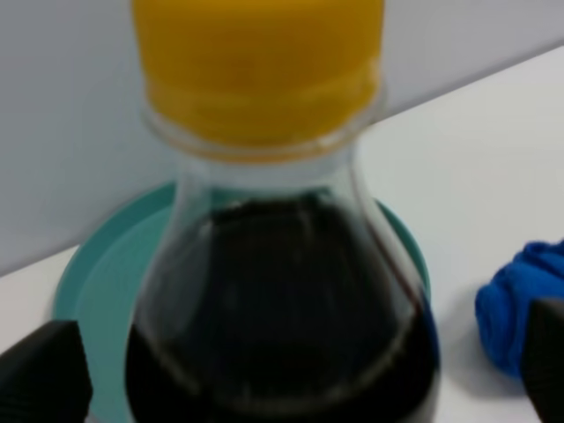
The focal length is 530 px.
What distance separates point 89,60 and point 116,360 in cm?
16.7

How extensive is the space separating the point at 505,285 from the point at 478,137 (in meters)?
0.231

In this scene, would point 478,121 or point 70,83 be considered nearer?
point 70,83

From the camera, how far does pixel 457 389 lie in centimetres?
25.6

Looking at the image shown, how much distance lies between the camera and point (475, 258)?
33.0 cm

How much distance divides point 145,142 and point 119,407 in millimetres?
178

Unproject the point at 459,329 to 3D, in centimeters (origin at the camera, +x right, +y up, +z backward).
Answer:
(9.2, -6.1, -28.5)

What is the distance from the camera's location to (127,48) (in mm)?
318

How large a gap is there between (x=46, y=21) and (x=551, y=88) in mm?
461

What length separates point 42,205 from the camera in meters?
0.333

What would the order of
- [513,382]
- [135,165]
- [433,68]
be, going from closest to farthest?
1. [513,382]
2. [135,165]
3. [433,68]

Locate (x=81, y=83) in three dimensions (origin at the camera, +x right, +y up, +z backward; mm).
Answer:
(-118, 75, -310)

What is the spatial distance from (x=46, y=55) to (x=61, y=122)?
0.131 ft

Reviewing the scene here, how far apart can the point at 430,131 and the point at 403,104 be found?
0.199ft

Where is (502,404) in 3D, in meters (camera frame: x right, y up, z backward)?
(0.099, -0.087, -0.248)

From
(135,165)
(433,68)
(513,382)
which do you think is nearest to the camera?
(513,382)

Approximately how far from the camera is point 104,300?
0.295 meters

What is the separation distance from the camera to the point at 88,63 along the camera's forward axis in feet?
1.006

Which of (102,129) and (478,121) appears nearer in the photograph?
(102,129)

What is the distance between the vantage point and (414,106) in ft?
1.667

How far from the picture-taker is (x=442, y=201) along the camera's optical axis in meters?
0.373

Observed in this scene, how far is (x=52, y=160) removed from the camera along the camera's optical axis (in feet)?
1.062

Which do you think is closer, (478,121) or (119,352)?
(119,352)
